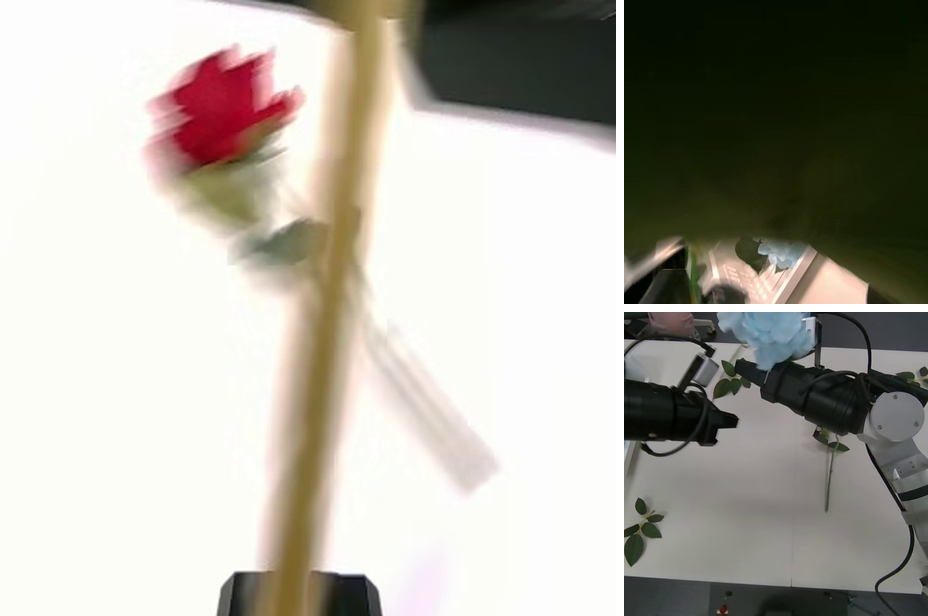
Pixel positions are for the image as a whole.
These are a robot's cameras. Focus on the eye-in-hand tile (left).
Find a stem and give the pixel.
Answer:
(334, 281)

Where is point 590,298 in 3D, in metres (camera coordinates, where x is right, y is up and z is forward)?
(0.224, 0.008, 0.521)

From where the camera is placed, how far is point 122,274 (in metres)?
0.36

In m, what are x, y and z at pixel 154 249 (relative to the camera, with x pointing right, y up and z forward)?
(-0.088, 0.034, 0.375)

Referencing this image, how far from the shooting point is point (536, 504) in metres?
0.42

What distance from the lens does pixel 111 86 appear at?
405mm

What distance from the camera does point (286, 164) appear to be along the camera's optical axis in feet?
1.44

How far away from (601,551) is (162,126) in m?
0.39

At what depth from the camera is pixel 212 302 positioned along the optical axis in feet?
1.24

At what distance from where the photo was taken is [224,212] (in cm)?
40.5

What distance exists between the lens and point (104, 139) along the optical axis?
38.8cm

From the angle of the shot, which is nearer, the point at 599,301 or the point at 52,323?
the point at 52,323

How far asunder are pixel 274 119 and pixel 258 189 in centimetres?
5.4

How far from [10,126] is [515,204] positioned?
14.70 inches

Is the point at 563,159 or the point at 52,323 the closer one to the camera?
the point at 52,323

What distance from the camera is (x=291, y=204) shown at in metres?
0.43

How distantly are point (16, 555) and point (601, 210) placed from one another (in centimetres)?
51.6
